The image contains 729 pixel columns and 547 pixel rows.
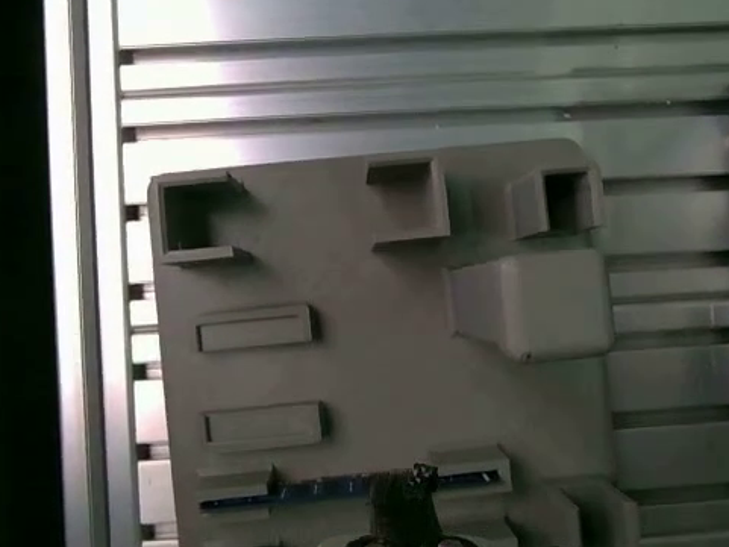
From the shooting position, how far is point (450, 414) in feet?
0.97

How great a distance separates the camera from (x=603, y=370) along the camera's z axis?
0.989 feet

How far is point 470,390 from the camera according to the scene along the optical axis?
296 millimetres

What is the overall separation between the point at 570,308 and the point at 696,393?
19.5 cm

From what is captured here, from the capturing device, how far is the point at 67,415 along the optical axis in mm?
296

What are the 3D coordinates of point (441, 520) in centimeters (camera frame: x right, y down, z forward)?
(3.8, 12.0, 29.2)

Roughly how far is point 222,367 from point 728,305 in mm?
259

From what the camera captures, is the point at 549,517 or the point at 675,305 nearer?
the point at 549,517

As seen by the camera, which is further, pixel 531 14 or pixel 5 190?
pixel 5 190

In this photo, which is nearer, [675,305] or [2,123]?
[675,305]

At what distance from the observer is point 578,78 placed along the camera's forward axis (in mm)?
309

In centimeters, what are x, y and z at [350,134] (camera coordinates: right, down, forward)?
(-0.7, -7.0, 30.4)

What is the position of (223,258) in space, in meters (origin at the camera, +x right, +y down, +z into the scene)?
(-0.062, -0.007, 0.263)

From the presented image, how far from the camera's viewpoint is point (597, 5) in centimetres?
31.0

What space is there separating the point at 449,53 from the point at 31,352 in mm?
1040

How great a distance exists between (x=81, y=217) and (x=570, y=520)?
0.27m

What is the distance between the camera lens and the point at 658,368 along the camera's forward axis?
306 millimetres

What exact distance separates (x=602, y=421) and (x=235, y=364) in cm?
18.4

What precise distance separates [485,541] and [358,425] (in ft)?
0.26

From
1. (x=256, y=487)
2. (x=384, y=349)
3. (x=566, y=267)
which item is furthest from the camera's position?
(x=384, y=349)

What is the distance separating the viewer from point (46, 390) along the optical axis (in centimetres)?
107.6

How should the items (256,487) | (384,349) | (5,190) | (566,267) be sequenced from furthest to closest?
(5,190), (384,349), (256,487), (566,267)

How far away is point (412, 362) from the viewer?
29.5 cm
